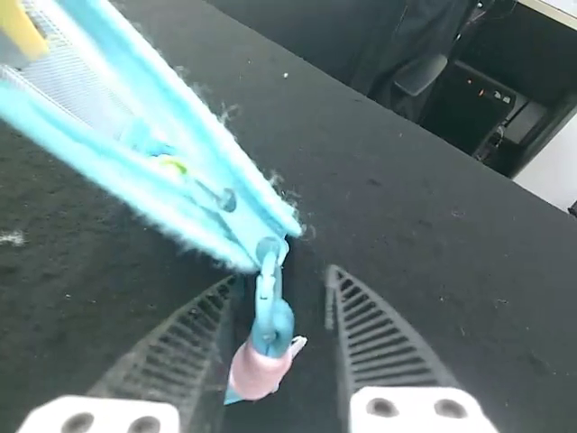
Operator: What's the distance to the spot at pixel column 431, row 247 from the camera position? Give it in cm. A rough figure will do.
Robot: 31
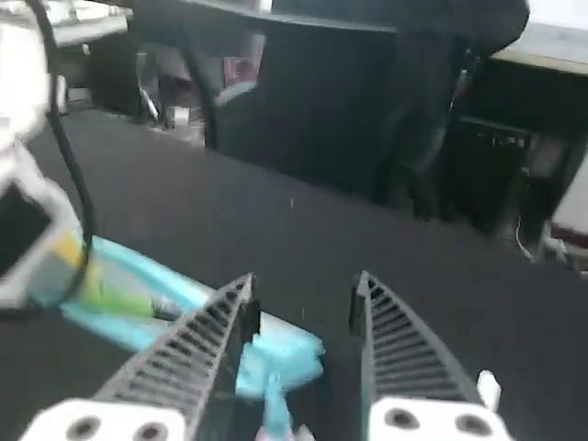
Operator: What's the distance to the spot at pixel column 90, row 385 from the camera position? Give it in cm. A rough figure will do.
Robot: 32
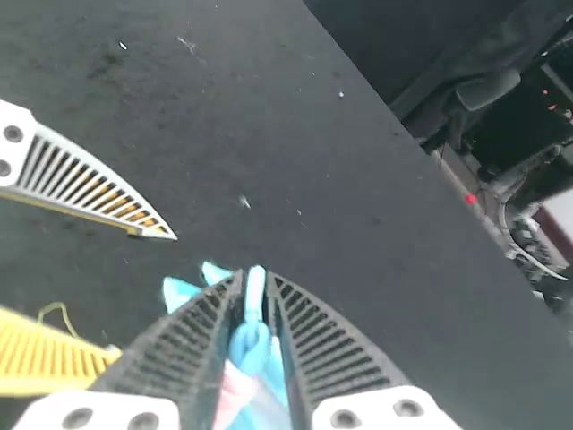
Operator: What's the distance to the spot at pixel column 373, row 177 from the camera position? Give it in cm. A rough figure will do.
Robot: 44
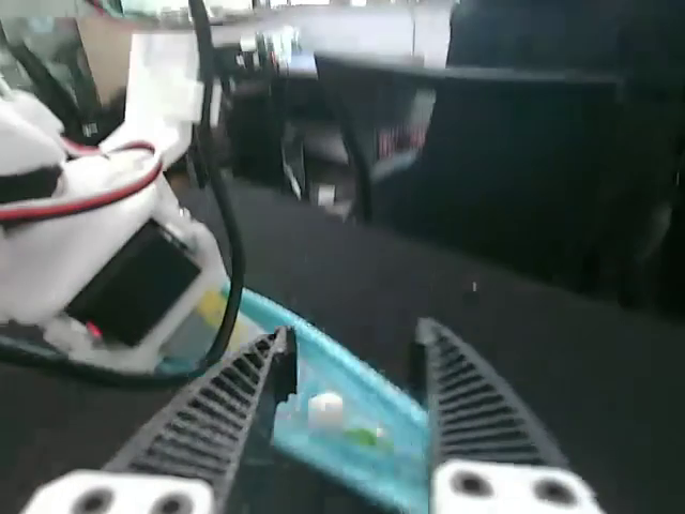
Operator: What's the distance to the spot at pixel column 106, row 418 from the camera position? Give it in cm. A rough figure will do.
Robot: 34
